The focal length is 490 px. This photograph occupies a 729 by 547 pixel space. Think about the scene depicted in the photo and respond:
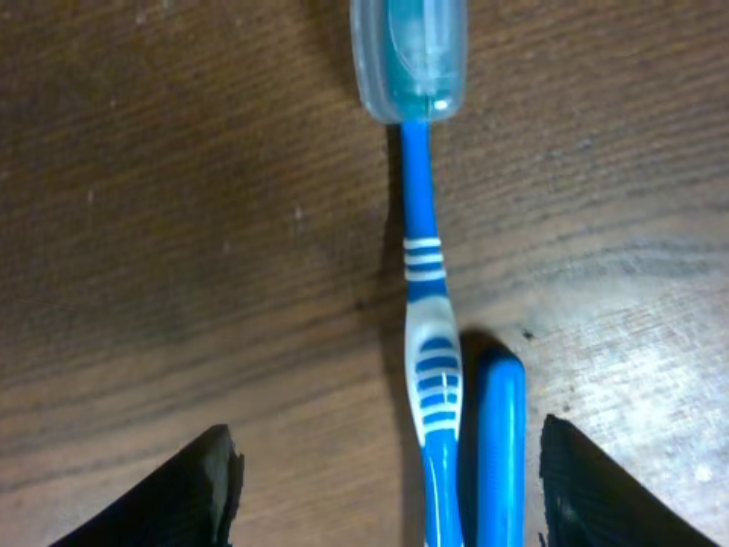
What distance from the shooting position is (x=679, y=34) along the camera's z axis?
107 mm

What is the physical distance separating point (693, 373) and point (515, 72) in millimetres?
91

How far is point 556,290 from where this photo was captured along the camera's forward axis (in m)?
0.122

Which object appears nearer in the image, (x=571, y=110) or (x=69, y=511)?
(x=571, y=110)

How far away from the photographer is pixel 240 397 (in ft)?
0.416

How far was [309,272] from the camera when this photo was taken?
11.9cm

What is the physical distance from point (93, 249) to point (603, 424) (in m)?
0.138

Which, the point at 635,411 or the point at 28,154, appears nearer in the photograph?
the point at 28,154

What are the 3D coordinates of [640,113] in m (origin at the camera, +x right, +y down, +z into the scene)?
(0.063, -0.037, 0.112)

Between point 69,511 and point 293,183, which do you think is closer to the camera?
point 293,183

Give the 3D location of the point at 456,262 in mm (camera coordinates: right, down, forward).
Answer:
(22, -3, 119)

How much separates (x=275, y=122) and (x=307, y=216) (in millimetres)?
22

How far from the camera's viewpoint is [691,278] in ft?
0.400

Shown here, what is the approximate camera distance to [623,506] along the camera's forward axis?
0.065 meters

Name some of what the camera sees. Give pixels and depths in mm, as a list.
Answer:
- toothbrush [433, 357]: 113 mm

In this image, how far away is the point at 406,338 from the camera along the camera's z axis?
116 millimetres

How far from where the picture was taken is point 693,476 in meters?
0.137
